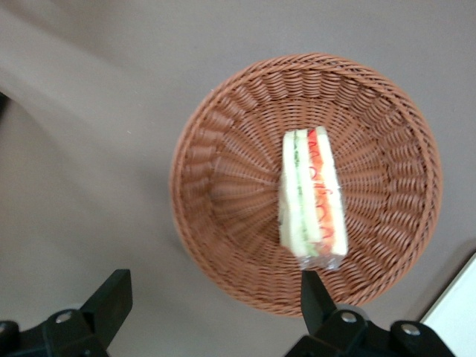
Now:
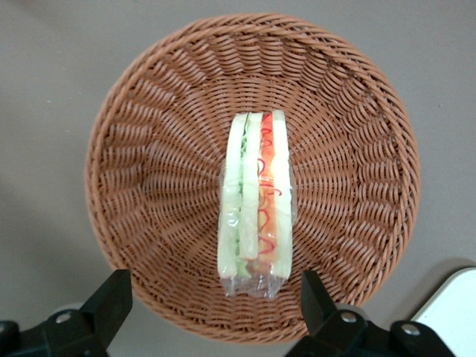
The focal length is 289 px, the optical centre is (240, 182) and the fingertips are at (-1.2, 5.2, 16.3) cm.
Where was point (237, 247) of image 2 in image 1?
[305, 234]
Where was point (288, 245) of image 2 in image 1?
[343, 231]
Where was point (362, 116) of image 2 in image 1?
[389, 125]
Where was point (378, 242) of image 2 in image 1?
[410, 226]
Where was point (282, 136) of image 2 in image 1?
[326, 147]
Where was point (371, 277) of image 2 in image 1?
[406, 256]
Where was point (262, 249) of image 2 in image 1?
[324, 235]
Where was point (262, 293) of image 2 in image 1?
[329, 266]
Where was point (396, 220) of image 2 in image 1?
[423, 208]
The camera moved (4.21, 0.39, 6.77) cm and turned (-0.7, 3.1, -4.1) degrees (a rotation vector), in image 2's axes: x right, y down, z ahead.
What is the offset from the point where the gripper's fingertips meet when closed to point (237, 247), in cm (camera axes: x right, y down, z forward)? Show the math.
In image 1: (305, 234)
Lens distortion: small
Corrected for the turn = (305, 234) rotated by (0.7, -3.1, 4.1) degrees = (285, 234)
Parallax in x = 285 − 237 = 48 px
Pixels from centre = 285 − 240 = 45 px
Depth = (focal length × move right − pixels from centre × move ahead) / parallax = (289 × 4.21 − 45 × 6.77) / 48 = (1216.69 − 304.65) / 48 = 912.04 / 48 = 19.0 cm
Right of the camera = (x − centre x) × depth / focal length = (237 − 240) × 19.0 / 289 = -0.2 cm
Down from the camera = (y − centre y) × depth / focal length = (247 − 182) × 19.0 / 289 = 4.3 cm
Offset = (right, down, depth) − fingertips = (-0.2, 4.3, 19.0) − (-1.2, 5.2, 16.3) = (1.0, -0.9, 2.7) cm
Is that point where the fingertips would close? no
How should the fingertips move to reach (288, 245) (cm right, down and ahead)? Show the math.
In image 1: (343, 231)
Lens distortion: small
Corrected for the turn = (343, 231) rotated by (0.7, -3.1, 4.1) degrees = (322, 233)
Parallax in x = 322 − 288 = 34 px
Pixels from centre = 322 − 240 = 82 px
Depth = (focal length × move right − pixels from centre × move ahead) / parallax = (289 × 4.21 − 82 × 6.77) / 34 = (1216.69 − 555.14) / 34 = 661.55 / 34 = 19.5 cm
Right of the camera = (x − centre x) × depth / focal length = (288 − 240) × 19.5 / 289 = 3.2 cm
Down from the camera = (y − centre y) × depth / focal length = (245 − 182) × 19.5 / 289 = 4.3 cm
Offset = (right, down, depth) − fingertips = (3.2, 4.3, 19.5) − (-1.2, 5.2, 16.3) = (4.4, -0.9, 3.2) cm
Is that point where the fingertips would close? no
